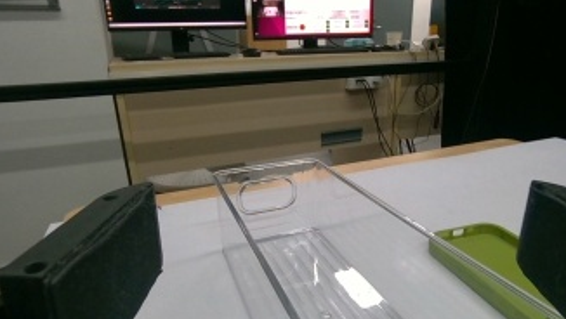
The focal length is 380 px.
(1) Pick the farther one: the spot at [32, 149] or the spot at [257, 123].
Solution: the spot at [257, 123]
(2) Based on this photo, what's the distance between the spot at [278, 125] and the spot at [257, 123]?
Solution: 9 centimeters
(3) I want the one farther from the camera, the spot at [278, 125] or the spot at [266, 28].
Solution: the spot at [266, 28]
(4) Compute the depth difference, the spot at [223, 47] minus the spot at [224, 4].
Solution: 38 centimeters
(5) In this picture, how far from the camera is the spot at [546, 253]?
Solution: 8 centimeters
